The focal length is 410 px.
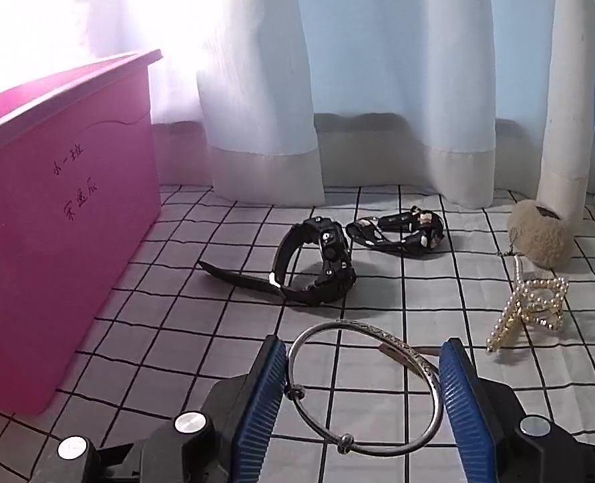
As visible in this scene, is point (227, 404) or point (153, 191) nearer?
point (227, 404)

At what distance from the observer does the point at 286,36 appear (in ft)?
1.151

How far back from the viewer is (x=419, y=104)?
399 mm

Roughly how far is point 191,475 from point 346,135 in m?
0.438

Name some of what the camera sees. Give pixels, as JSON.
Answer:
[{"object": "silver bangle", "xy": [364, 391]}]

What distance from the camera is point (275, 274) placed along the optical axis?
0.323 meters

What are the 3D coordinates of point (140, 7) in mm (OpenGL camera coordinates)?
(-204, 282, -421)

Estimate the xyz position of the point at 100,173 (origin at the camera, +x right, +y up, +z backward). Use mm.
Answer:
(-167, 56, -315)

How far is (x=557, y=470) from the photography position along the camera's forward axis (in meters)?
0.056

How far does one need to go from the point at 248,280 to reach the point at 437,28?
0.285 meters

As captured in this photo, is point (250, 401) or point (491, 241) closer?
point (250, 401)

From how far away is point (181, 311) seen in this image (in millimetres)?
327

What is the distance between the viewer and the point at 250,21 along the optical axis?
33.6 centimetres

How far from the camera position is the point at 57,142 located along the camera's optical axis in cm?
24.8

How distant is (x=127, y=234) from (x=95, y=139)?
0.107 meters

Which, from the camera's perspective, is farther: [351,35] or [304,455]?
[351,35]

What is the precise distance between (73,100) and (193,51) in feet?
0.705

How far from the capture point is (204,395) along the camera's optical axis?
256mm
